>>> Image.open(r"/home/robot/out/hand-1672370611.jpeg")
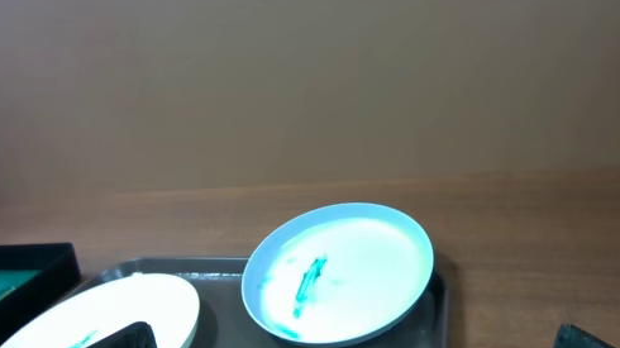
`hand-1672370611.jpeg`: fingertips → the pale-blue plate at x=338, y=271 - 12 inches
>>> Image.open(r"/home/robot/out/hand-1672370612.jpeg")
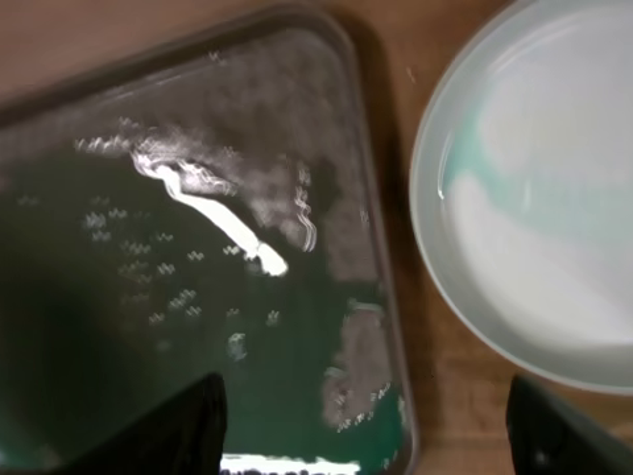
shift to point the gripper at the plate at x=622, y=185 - 5 inches right, 0 inches up
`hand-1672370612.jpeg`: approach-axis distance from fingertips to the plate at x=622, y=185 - 5 inches
